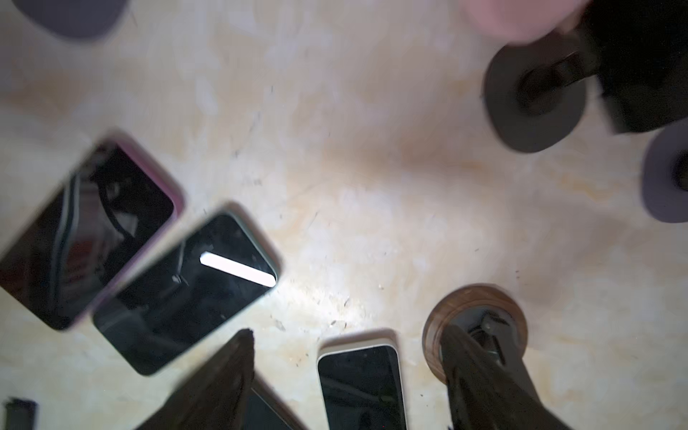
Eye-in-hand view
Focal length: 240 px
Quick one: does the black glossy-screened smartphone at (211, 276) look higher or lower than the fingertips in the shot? Higher
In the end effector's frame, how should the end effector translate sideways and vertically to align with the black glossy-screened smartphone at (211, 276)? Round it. 11 centimetres to the left and 4 centimetres down
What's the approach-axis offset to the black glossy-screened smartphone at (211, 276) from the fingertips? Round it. Around 9 centimetres
